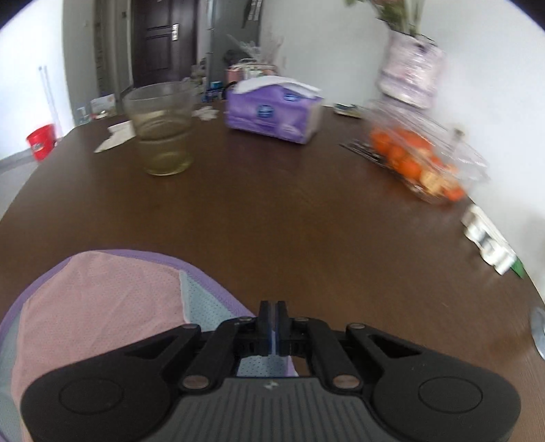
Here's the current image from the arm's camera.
Of the bare table @ 272,221 and the garment @ 100,297, the one farther from the camera is the bare table.
The camera is separated from the spot at 380,332 by 8 cm.
The garment @ 100,297 lies at a distance from the bare table @ 272,221 of about 17 cm.
The 3D distance between the spot at 60,230 and the spot at 358,83 comes to 88 cm.
The segment joining the spot at 480,289 and the spot at 108,227 has a length of 41 cm.
